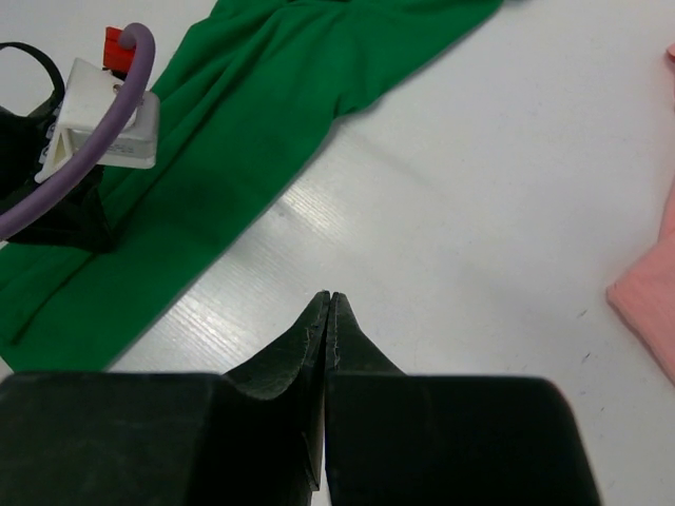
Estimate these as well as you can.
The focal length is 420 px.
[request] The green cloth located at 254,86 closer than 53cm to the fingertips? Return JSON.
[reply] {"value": true}
